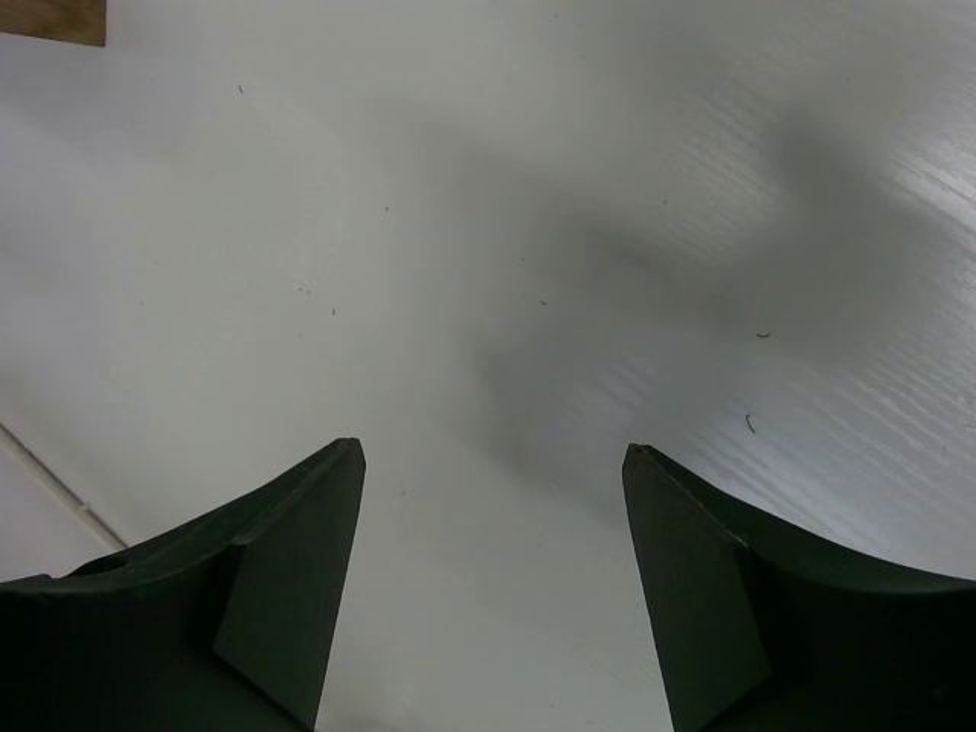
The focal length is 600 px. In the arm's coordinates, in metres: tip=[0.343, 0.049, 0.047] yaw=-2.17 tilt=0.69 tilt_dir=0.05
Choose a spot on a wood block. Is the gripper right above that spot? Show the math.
Wood block: pixel (80, 26)
Spot straight below the gripper: (574, 383)
Offset right in the image ≈ -0.213 m
Offset up in the image ≈ 0.126 m
Image right, in the arm's axes = (cos(yaw), sin(yaw)) = (cos(-2.17), sin(-2.17)) = (-0.564, -0.826)
Image up, in the arm's axes = (-sin(yaw), cos(yaw)) = (0.826, -0.564)
Move = offset right × image right + offset up × image up = -0.213 × (-0.564, -0.826) + 0.126 × (0.826, -0.564) = (0.224, 0.105) m
Goal = tip + move = (0.343, 0.049) + (0.224, 0.105) = (0.567, 0.154) m
Length of the move = √(0.224² + 0.105²) = 0.247 m
Lined up (within 0.02 m)? 0.247 ≥ 0.02, so no
